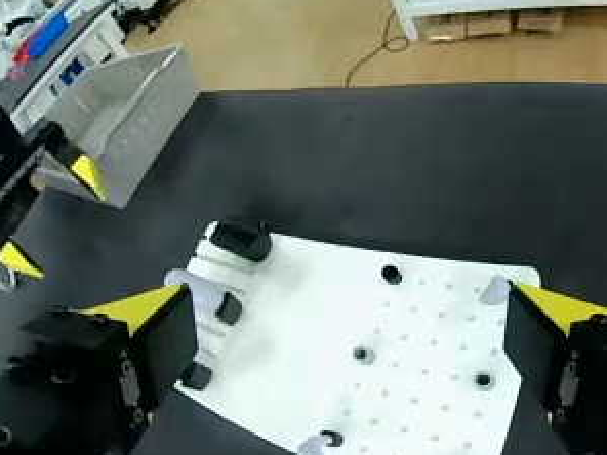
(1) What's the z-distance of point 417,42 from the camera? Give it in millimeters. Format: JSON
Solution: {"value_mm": 1655}
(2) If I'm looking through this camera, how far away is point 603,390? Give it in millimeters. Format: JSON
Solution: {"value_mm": 59}
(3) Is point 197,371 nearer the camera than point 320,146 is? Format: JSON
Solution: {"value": true}
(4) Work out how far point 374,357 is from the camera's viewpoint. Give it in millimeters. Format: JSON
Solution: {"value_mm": 273}
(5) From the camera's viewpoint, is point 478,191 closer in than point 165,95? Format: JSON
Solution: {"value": true}
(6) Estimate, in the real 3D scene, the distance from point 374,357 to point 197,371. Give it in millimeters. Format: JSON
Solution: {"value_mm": 129}
